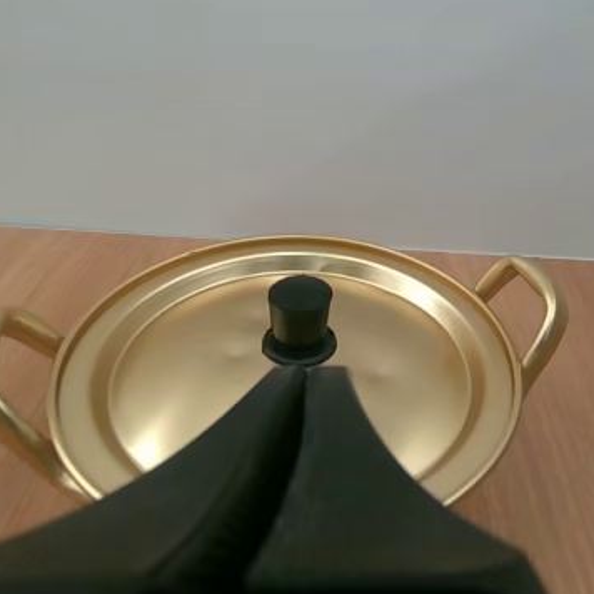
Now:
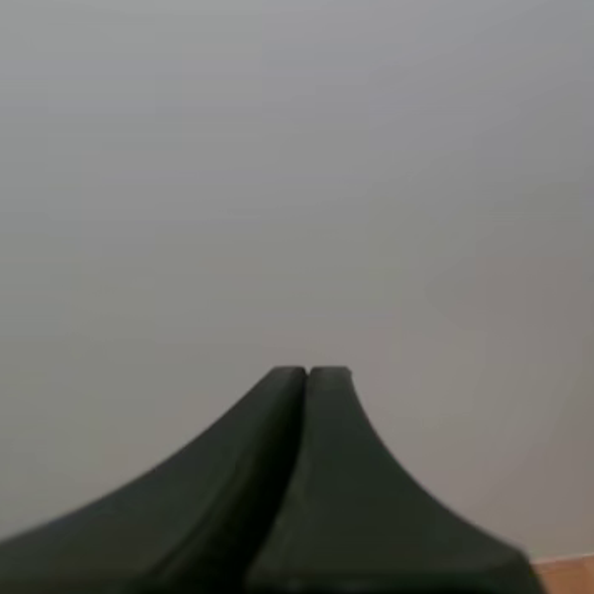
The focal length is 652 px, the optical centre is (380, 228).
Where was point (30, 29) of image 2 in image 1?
out of view
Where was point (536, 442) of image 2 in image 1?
[434, 91]
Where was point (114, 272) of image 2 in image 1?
out of view
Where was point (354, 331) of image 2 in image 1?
out of view
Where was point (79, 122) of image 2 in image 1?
out of view
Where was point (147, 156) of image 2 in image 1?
out of view
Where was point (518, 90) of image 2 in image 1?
out of view
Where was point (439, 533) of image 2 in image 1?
on the gripper
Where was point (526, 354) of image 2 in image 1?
out of view
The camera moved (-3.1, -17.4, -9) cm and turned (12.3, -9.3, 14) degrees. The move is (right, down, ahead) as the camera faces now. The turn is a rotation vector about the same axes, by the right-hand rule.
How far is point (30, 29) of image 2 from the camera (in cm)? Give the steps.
Match in image 1: out of view, so can't triangulate
Estimated depth: about 40.1 cm
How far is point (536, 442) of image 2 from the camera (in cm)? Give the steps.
Match in image 1: (434, 91)
Lens distortion: small
With the camera's turn undone = (434, 91) rotated by (-12.3, 9.3, -14) degrees = (522, 208)
Parallax in y = 208 - 442 = -234 px
Pixels from centre = 208 - 228 = -20 px
Depth = (focal length * move down - pixels from centre * move ahead) / parallax = (652 * (-17.4) - (-20) * (-9)) / (-234) = (-11344.8 - 180) / (-234) = -11524.8 / (-234) = 49.3 cm
